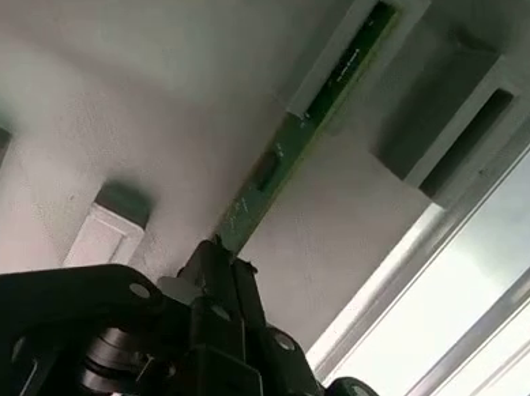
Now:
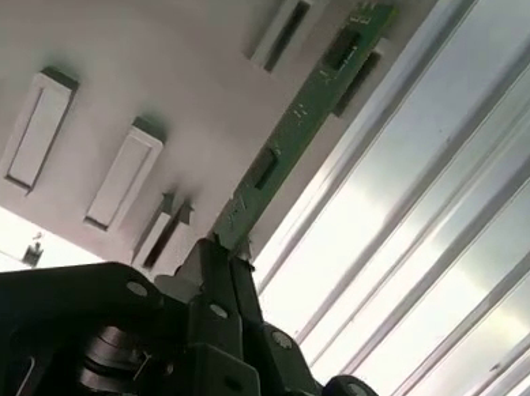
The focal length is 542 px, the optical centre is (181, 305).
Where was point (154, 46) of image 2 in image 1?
[126, 79]
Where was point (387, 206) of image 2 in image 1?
[477, 308]
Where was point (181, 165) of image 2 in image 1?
[172, 255]
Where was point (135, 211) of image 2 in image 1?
hidden
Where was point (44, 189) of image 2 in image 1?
out of view
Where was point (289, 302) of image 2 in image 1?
out of view
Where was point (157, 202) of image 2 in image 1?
hidden
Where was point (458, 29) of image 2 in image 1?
out of view
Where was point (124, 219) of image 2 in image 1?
hidden
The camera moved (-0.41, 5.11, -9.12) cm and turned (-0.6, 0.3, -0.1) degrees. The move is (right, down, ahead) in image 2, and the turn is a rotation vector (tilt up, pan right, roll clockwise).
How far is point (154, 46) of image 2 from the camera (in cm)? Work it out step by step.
Same point in image 1: (126, 79)
Lens distortion: small
Corrected for the turn = (126, 79) rotated by (0.6, -0.3, 0.1) degrees = (123, 72)
Disparity in x = 123 - 154 = -31 px
Pixels from centre = 123 - 181 = -58 px
Depth = (focal length · move right - pixels from centre · move ahead) / disparity = (542 · (-0.41) - (-58) · (-9.12)) / (-31) = (-222.22 - 528.96) / (-31) = -751.18 / (-31) = 24.2 cm
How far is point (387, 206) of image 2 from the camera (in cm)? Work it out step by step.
Same point in image 1: (477, 308)
Lens distortion: small
Corrected for the turn = (477, 308) rotated by (0.6, -0.3, 0.1) degrees = (473, 303)
Disparity in y = 303 - 206 = 97 px
Pixels from centre = 303 - 305 = -2 px
Depth = (focal length · move down - pixels from centre · move ahead) / disparity = (542 · 5.11 - (-2) · (-9.12)) / 97 = (2769.62 - 18.24) / 97 = 2751.38 / 97 = 28.4 cm
